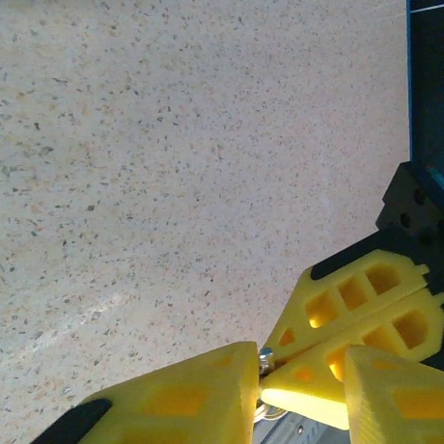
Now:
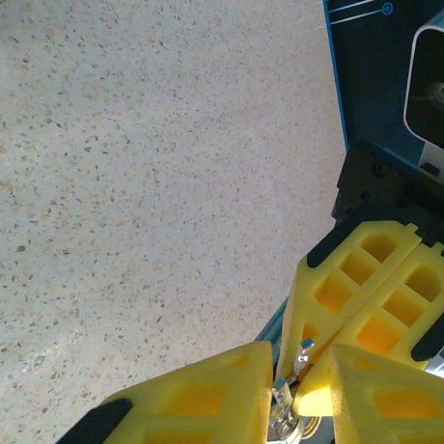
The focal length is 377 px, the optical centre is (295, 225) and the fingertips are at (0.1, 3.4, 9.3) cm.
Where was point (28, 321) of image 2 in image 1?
[90, 278]
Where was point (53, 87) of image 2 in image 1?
[135, 55]
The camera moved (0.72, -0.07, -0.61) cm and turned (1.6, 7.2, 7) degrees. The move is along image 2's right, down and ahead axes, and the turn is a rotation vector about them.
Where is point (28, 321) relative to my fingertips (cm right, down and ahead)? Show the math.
Same point in image 1: (90, 278)
Lens distortion: small
Corrected for the turn = (90, 278) rotated by (-1.6, -7.2, -7) degrees = (32, 323)
Parallax in x = 32 − 28 = 4 px, too small to triangulate
Depth ≈ 20.1 cm
Right of the camera ≈ -14.4 cm
Down from the camera ≈ 5.2 cm
From the fingertips = (right, down, depth) − fingertips = (-14.4, 5.2, 20.1) − (0.1, 3.4, 9.3) = (-14.5, 1.8, 10.8) cm
Between the fingers? no
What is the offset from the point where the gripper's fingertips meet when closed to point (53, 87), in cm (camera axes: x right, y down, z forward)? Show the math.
Same point in image 1: (135, 55)
Lens distortion: small
Corrected for the turn = (135, 55) rotated by (-1.6, -7.2, -7) degrees = (57, 81)
Parallax in y = 81 − 87 = -6 px, too small to triangulate
Depth ≈ 21.5 cm
Right of the camera ≈ -14.0 cm
Down from the camera ≈ -8.0 cm
From the fingertips = (right, down, depth) − fingertips = (-14.0, -8.0, 21.5) − (0.1, 3.4, 9.3) = (-14.1, -11.4, 12.2) cm
Between the fingers? no
